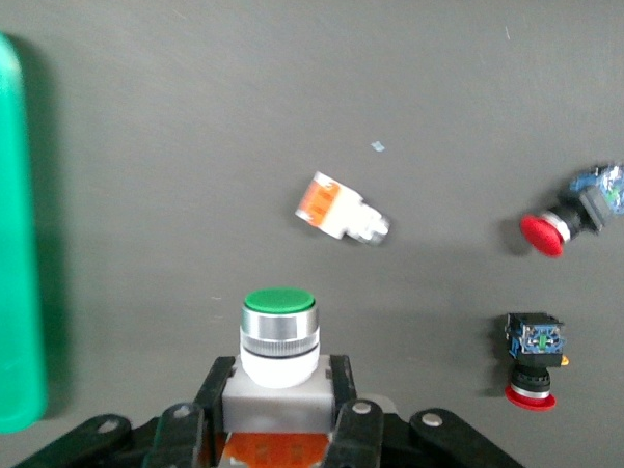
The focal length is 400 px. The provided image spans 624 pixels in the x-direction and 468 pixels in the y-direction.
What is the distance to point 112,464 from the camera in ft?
0.332

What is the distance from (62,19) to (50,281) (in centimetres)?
20.8

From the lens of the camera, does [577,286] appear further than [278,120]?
Yes

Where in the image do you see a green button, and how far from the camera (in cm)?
(278,338), 12.9 cm

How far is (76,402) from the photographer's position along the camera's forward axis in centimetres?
36.2

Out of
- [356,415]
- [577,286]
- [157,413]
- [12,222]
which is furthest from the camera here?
[157,413]

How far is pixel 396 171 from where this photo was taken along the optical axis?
32.2cm

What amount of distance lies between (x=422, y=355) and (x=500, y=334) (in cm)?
7.1

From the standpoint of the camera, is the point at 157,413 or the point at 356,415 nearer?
the point at 356,415

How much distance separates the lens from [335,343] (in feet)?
1.153

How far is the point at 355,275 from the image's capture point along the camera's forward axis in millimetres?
339

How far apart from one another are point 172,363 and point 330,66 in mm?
283

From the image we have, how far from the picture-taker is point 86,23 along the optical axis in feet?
0.981

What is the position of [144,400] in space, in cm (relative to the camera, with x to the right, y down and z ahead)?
(-15.3, 15.3, 36.2)

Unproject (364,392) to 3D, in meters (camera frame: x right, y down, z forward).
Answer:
(0.048, 0.144, 0.360)

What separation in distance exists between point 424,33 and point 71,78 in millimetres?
269

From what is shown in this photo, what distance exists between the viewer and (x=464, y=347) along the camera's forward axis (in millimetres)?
352

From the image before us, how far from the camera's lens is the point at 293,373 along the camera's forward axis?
132 mm
